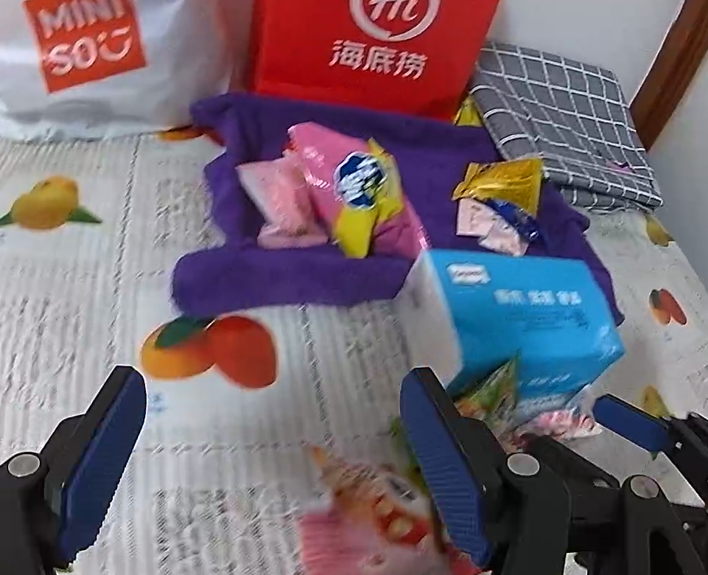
Of pixel x=300, y=450 and pixel x=644, y=133, the more remote from the camera is pixel x=644, y=133.
Between pixel x=4, y=9 and pixel x=566, y=473, the greater distance from the camera belongs to pixel x=4, y=9.
Pixel x=317, y=266 is at a depth of 0.286m.
Going straight from pixel x=300, y=450 to the bed at x=46, y=306 covers 0.182m.
The distance of pixel x=4, y=9 from pixel x=644, y=133 is about 0.938m.
